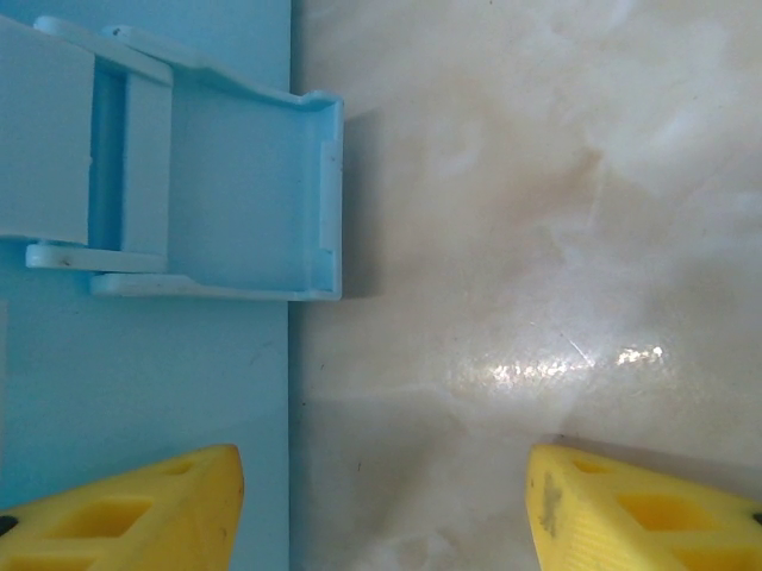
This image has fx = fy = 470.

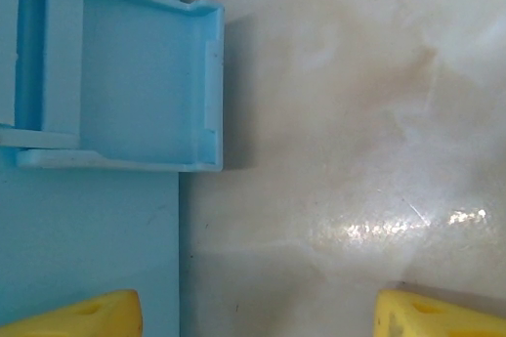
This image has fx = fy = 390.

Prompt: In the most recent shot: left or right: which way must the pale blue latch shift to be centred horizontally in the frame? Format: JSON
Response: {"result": "right"}

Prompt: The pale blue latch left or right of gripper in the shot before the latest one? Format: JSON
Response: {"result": "left"}

